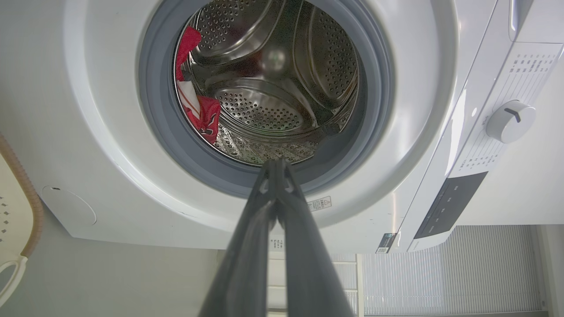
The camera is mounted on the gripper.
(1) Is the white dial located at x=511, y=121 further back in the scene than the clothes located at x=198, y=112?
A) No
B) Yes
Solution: A
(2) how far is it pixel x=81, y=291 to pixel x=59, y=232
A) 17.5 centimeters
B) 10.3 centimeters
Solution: A
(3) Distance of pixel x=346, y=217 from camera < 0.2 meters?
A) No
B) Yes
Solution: A
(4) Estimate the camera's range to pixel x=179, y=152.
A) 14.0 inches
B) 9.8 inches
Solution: A
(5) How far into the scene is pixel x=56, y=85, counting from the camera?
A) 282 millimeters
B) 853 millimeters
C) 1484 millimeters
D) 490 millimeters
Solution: A
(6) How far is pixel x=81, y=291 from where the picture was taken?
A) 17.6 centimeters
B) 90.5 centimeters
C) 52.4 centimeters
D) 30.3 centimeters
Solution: C
